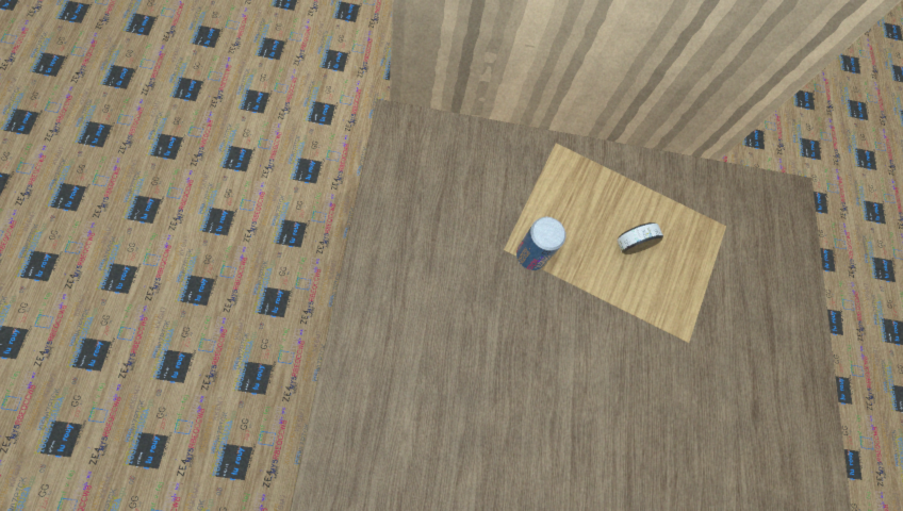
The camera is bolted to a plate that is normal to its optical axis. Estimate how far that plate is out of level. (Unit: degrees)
approximately 21 degrees
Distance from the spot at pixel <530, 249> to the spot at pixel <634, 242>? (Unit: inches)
approximately 8.4 inches
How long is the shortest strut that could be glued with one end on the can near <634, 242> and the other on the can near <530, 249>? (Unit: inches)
approximately 5.4 inches
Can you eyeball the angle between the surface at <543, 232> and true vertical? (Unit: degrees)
approximately 90 degrees
